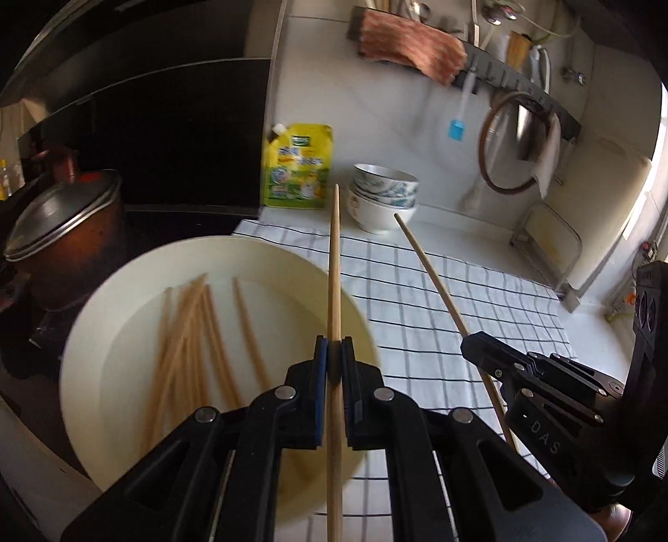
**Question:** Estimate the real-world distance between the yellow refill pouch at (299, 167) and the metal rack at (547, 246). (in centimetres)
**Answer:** 62.5 cm.

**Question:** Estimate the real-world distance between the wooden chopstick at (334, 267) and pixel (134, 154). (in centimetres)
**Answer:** 51.1 cm.

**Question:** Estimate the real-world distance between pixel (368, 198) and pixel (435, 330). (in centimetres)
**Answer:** 24.1 cm.

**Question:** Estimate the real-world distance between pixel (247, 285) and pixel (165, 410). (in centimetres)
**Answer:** 17.4 cm.

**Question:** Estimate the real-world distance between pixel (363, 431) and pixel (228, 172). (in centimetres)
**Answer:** 46.8 cm.

